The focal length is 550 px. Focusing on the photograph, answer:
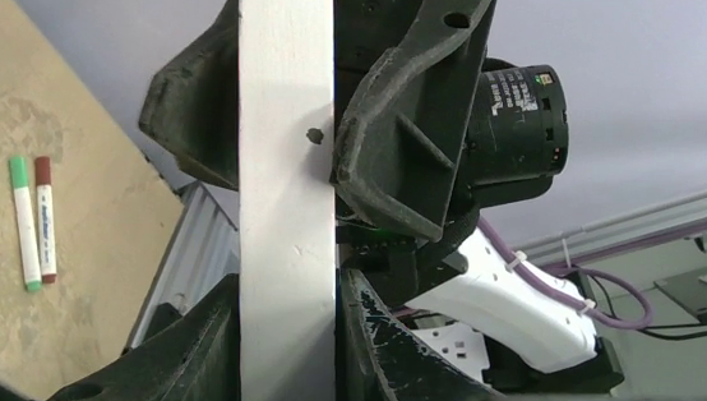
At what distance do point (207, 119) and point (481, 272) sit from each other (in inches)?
10.36

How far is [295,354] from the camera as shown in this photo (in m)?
0.089

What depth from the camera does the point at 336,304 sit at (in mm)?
114

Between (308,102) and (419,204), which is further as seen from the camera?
(419,204)

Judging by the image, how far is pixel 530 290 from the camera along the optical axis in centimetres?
40.2

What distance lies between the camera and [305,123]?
4.46 inches

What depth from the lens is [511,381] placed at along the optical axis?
46.9 centimetres

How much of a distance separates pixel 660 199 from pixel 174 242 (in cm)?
62.8

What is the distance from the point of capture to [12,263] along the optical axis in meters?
0.450

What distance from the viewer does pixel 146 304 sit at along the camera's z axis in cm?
58.9

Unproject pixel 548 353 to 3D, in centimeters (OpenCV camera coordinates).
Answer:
(14.7, 11.6, 42.6)

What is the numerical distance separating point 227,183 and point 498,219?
25.95 inches

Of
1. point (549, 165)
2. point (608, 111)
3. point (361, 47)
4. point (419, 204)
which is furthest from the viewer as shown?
point (608, 111)

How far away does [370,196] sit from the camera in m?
0.124

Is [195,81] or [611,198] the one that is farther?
[611,198]

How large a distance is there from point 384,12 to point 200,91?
92 mm

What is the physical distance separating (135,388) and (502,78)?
0.229 m

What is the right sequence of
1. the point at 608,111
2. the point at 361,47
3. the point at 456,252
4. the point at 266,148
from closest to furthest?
the point at 266,148 < the point at 361,47 < the point at 456,252 < the point at 608,111

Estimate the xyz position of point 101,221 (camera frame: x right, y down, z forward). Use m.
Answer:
(-0.265, 0.022, 0.562)

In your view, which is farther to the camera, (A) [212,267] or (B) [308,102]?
(A) [212,267]

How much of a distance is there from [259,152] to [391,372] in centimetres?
5.4

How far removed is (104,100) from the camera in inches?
25.73

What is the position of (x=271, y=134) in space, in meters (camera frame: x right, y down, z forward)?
(-0.017, -0.014, 0.112)
